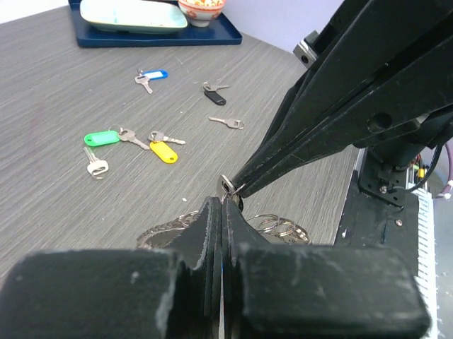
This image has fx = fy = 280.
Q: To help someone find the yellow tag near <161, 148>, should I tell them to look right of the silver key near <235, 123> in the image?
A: No
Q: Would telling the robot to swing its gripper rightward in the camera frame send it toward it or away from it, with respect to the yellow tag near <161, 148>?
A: Away from it
